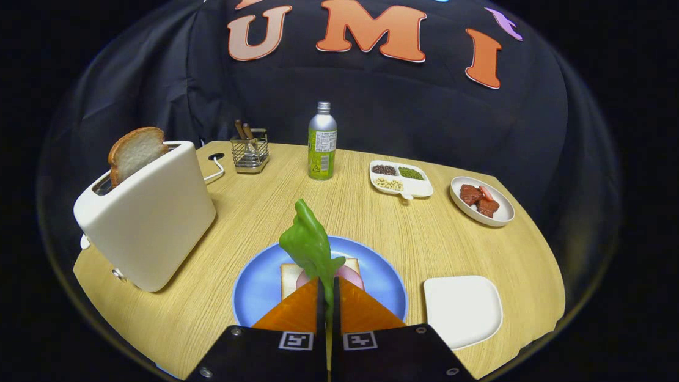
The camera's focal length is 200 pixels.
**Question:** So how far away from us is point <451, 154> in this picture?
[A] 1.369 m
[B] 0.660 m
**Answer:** B

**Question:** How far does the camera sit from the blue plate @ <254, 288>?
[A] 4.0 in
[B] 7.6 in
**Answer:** B

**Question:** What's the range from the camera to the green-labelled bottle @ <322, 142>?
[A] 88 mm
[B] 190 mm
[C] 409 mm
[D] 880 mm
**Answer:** C

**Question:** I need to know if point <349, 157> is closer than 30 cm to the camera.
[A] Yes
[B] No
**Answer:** B

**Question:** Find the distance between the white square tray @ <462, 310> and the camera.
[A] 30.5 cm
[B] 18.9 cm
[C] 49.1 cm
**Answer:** B

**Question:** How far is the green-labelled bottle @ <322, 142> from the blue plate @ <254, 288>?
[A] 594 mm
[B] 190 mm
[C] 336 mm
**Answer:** C

